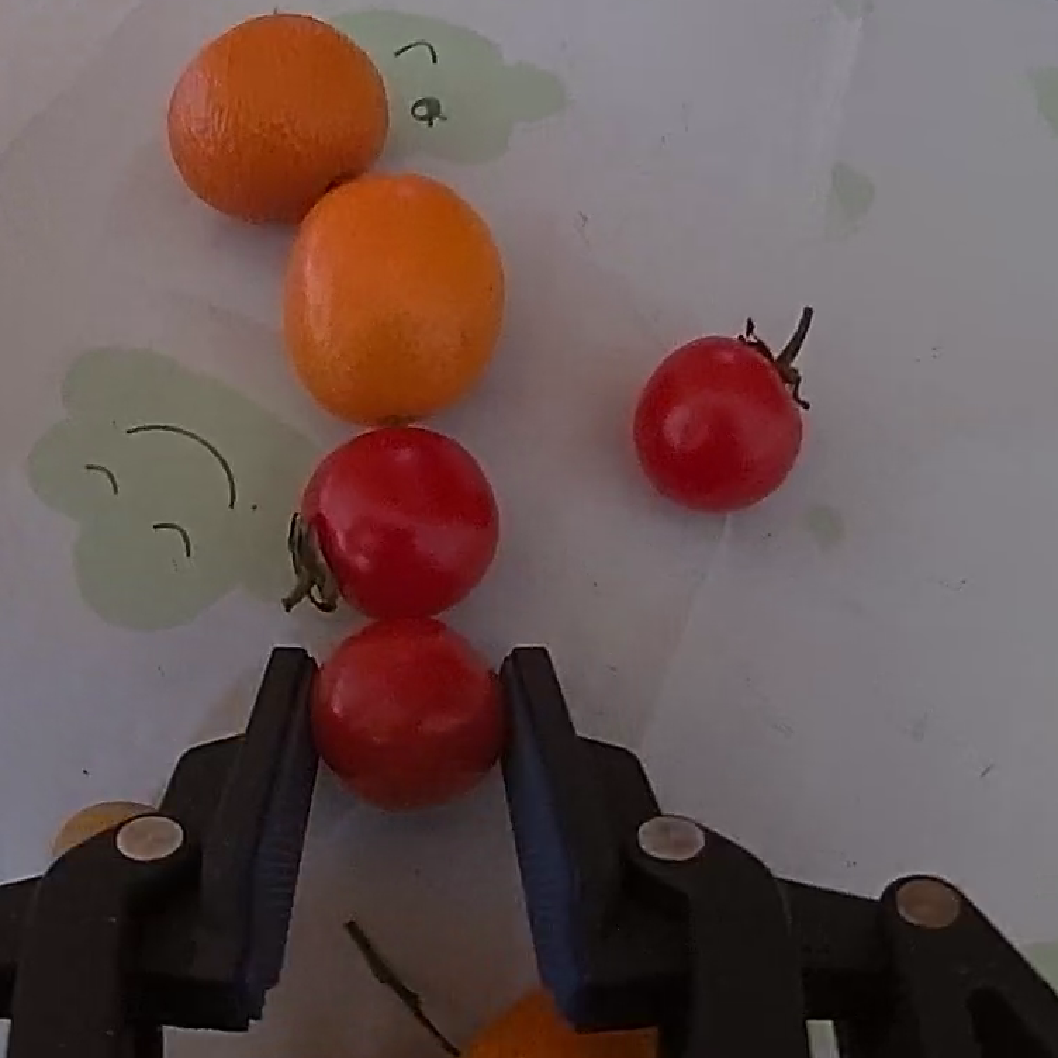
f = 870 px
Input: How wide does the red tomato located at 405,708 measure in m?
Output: About 0.025 m
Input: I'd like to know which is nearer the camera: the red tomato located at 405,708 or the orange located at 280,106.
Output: The red tomato
